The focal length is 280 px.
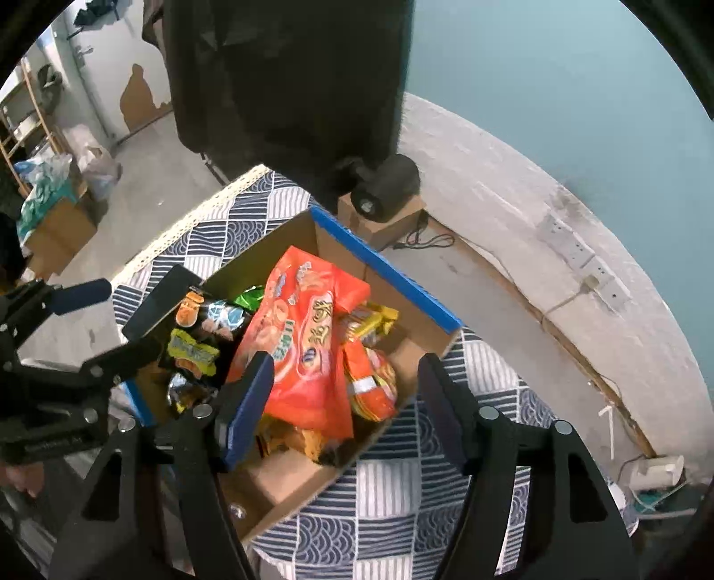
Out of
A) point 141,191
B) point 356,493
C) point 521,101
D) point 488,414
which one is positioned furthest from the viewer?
point 141,191

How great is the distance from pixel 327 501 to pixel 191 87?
2.460 feet

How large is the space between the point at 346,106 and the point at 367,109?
0.08m

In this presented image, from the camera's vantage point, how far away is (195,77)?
1.189 ft

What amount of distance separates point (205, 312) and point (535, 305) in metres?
0.92

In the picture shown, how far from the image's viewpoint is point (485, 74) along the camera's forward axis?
434 mm

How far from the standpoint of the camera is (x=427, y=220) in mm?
929

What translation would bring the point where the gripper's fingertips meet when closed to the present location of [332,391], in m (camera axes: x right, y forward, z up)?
(-0.010, 0.058, -0.037)

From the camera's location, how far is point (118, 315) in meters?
0.35

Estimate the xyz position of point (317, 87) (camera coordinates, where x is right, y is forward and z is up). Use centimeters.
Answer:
(-6.0, 48.1, 43.7)

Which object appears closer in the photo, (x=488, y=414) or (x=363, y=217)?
(x=488, y=414)

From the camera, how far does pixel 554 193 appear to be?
50.2 centimetres

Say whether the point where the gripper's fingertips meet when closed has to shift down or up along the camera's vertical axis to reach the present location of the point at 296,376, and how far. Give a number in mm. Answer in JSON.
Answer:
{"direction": "down", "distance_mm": 27}

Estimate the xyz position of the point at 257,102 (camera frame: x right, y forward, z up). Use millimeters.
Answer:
(-173, 430, 365)

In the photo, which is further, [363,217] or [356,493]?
[363,217]

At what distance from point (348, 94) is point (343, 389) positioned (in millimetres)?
646

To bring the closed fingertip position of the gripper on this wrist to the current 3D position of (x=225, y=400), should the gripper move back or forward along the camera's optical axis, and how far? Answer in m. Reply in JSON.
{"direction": "back", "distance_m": 0.051}

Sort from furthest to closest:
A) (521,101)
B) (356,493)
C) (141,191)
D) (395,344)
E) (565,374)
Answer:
(141,191)
(565,374)
(521,101)
(395,344)
(356,493)

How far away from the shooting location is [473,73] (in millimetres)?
456

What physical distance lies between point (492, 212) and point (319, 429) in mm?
758

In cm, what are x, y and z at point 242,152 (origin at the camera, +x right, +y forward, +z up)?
(-22.7, 52.1, 29.8)

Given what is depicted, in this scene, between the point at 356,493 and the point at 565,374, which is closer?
the point at 356,493

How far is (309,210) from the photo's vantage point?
33.1 centimetres

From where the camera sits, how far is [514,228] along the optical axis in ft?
2.20

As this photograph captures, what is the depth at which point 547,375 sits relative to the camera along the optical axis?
0.68m

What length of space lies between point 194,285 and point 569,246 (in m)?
0.86

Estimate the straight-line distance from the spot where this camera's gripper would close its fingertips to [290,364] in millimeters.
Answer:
84
